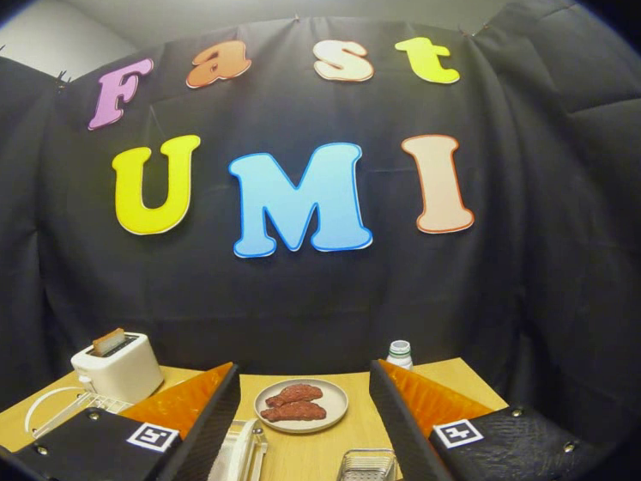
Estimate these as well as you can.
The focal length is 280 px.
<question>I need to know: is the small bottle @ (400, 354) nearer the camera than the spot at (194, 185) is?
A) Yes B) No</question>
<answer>A) Yes</answer>
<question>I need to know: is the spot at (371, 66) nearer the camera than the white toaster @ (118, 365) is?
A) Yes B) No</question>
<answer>B) No</answer>
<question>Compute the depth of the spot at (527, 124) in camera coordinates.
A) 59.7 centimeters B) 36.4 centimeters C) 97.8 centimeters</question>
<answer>A) 59.7 centimeters</answer>
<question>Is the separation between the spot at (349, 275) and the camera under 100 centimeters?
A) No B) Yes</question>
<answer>B) Yes</answer>
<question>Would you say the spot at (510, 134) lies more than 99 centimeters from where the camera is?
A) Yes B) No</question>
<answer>B) No</answer>
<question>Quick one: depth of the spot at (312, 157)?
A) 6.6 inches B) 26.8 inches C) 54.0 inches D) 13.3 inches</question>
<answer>B) 26.8 inches</answer>
